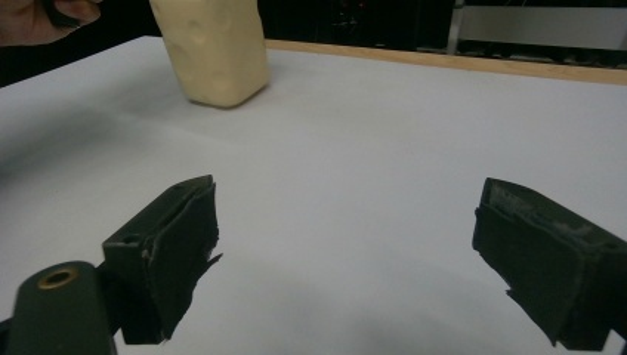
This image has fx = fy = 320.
Input: Can you estimate how far the spot at pixel column 197, row 105 is from the cup located at column 213, row 51, in centimetres?
Output: 8.1 centimetres
Input: Which is nearer to us in this shot, the cup located at column 213, row 51 or the spot at pixel column 321, row 321?
Output: the spot at pixel column 321, row 321
Input: Is the separation between the spot at pixel column 327, row 28 and the camera under 60 centimetres?
Output: no
Input: Is the camera closer to the spot at pixel column 197, row 210 than to the spot at pixel column 126, row 197?
Output: yes
Input: Estimate the camera's range to the spot at pixel column 197, row 105. (in centimetres)
Output: 36.5 centimetres
